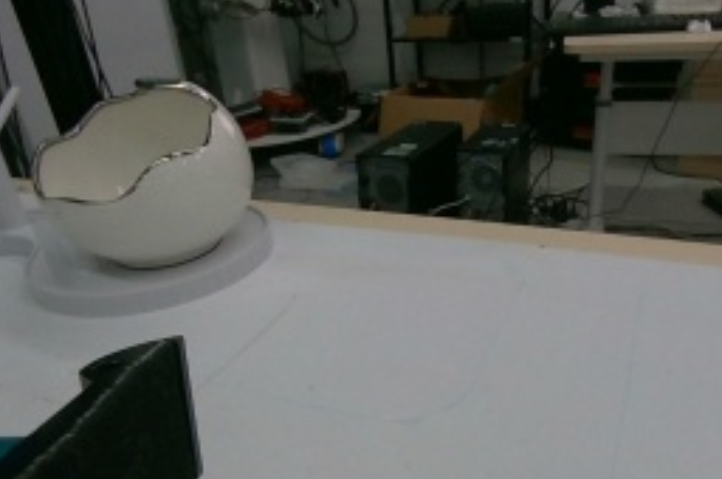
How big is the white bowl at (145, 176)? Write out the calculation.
Real span ≈ 12.1 cm
Opposite edges: (53, 211), (245, 147)
Apparent span = √((245 − 53)² + (211 − 147)²) = 202 px
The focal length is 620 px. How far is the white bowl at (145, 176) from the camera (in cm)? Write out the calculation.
Depth = focal length × real span ÷ apparent span = 620 × 12.1 ÷ 202 = 37.1 cm
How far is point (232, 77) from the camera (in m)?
2.908
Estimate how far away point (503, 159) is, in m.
1.737
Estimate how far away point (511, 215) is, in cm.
185.3
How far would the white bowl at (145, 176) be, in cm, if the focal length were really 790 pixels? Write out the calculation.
Depth = focal length × real span ÷ apparent span = 790 × 12.1 ÷ 202 = 47.3 cm
